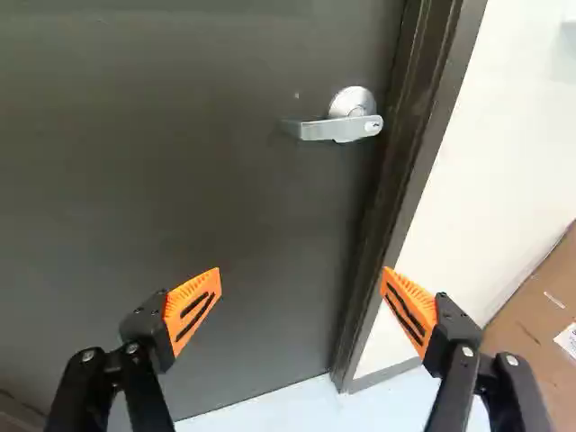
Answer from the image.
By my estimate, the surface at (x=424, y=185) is 37.7 centimeters from the camera.
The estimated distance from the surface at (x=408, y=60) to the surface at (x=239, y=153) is 28.7 centimeters.
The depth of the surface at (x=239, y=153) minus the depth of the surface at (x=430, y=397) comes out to -51.2 centimeters.
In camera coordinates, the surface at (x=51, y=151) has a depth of 28.6 centimeters.
